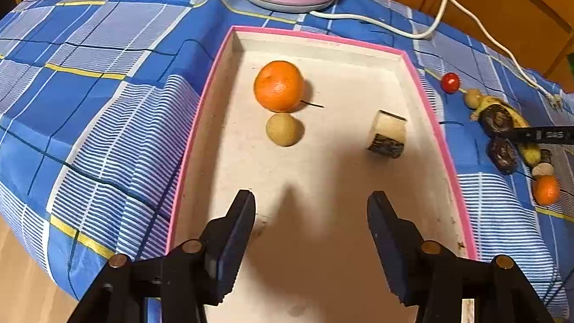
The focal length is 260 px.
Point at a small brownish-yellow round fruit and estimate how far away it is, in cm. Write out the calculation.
Location: (285, 130)
Endpoints: (274, 142), (293, 117)
Size in the image = sqrt((293 - 274)^2 + (142 - 117)^2) = 31 px
Actual size ≈ 2.3 cm
Distance from the camera = focal length * actual size / size in the image = 260 * 2.3 / 31 = 19.3 cm
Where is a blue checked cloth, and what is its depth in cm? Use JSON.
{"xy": [88, 82], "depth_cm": 20.3}
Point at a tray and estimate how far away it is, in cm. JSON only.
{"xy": [311, 311], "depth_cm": 12.8}
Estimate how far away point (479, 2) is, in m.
0.412
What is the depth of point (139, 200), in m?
0.127
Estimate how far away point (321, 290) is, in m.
0.138
